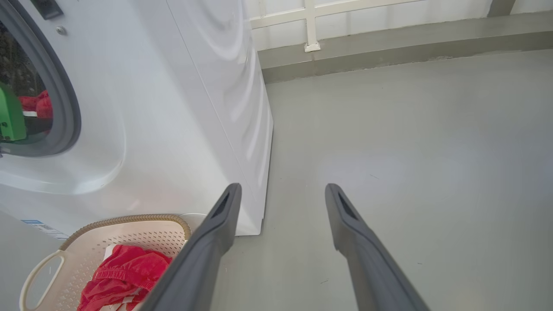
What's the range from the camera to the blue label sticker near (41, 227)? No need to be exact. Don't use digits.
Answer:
five hundred twenty-five millimetres
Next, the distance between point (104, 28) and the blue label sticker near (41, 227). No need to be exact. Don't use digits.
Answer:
six hundred thirty-one millimetres
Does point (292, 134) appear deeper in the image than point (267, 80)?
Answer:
no
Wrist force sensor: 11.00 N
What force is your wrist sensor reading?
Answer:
11.00 N
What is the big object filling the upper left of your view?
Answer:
A front-loading washer or dryer
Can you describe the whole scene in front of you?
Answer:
A white front-loading laundry machine stands on a smooth grey floor, with something red and something green visible at its round opening. Below it is a light-coloured basket holding red cloth, and a white railing runs along a raised ledge at the back. My two dark gripper fingers reach in from the bottom of the view.
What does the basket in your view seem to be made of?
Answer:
Plastic
